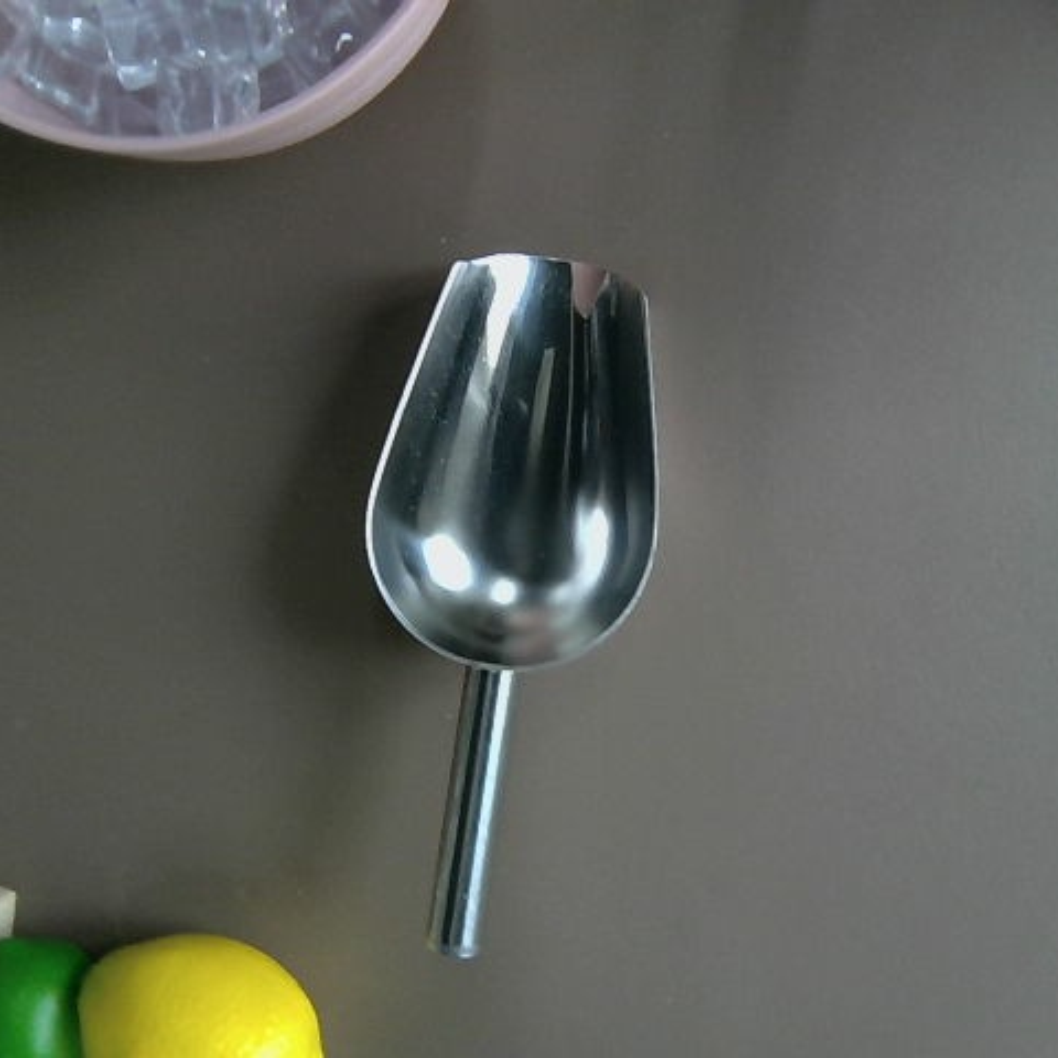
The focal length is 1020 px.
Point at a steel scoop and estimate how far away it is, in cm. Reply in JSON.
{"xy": [510, 512], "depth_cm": 37.0}
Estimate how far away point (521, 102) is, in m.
0.38
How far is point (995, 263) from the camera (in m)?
0.37
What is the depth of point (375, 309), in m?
0.38
